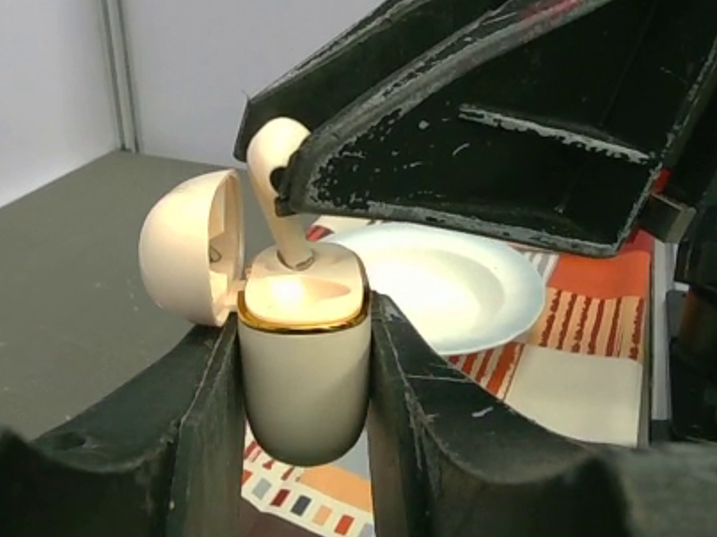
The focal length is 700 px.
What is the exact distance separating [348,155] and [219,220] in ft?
0.087

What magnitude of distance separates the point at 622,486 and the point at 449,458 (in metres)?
0.034

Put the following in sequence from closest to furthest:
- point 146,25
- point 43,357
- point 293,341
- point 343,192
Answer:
point 293,341 → point 343,192 → point 43,357 → point 146,25

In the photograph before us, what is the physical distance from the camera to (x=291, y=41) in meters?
0.860

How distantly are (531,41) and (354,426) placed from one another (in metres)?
0.080

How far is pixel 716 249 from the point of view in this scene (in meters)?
0.464

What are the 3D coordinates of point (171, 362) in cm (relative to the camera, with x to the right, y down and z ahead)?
(-2.8, 1.4, 10.3)

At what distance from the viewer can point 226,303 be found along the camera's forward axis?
122 mm

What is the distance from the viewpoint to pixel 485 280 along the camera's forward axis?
60.3cm

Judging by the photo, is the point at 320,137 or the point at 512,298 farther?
the point at 512,298

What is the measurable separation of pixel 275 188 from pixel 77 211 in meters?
0.737

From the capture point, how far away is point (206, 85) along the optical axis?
0.939 meters

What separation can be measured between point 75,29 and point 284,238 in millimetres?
902

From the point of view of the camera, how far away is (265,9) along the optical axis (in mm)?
855

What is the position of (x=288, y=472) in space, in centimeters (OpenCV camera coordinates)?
(-4.5, 12.8, 44.3)

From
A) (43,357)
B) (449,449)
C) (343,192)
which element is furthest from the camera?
(43,357)

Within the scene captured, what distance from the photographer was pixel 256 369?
0.361 feet

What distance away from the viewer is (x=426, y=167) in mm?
137

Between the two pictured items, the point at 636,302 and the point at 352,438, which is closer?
the point at 352,438

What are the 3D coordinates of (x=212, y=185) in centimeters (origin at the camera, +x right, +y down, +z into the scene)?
(-2.5, -1.4, 11.7)

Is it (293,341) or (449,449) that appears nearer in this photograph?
(449,449)

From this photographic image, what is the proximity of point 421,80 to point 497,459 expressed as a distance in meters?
0.077

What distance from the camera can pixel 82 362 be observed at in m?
0.538
